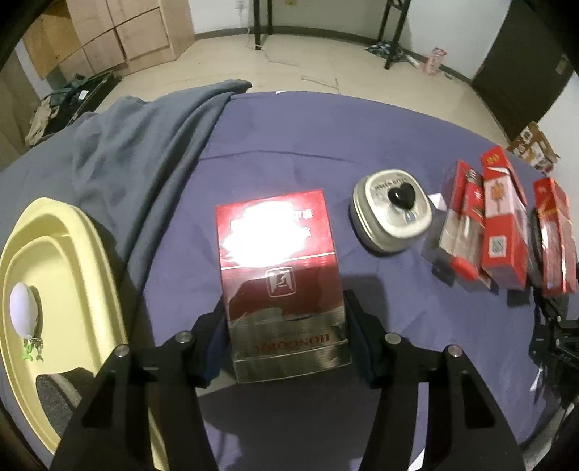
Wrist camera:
> Next, the distance between the red-and-silver box at (279, 275) and the purple cloth at (362, 127). Roughly is fine. Answer in a sentence.
The real-world distance between the red-and-silver box at (279, 275) and the purple cloth at (362, 127) is approximately 148 mm.
> For this image, determine the depth of the purple cloth at (362, 127). Roughly is fine. Tell me briefly.
The depth of the purple cloth at (362, 127) is 166 mm.
> Is the camera more than 70 mm away from pixel (350, 259)? (yes/no)
Yes
> Straight-line distance, pixel (409, 390) to pixel (230, 100)? Roughly is fine. Answer in a sentence.
In the real scene, pixel (409, 390) and pixel (230, 100) are separated by 227 mm, point to point.
> Between the grey blanket at (145, 145) and the red-and-silver box at (279, 275), which is nearer the lens? Answer in a sentence.
Looking at the red-and-silver box at (279, 275) and the grey blanket at (145, 145), the camera sits closer to the red-and-silver box.
> Pixel (120, 281): less than 80 mm from camera? (yes/no)
No
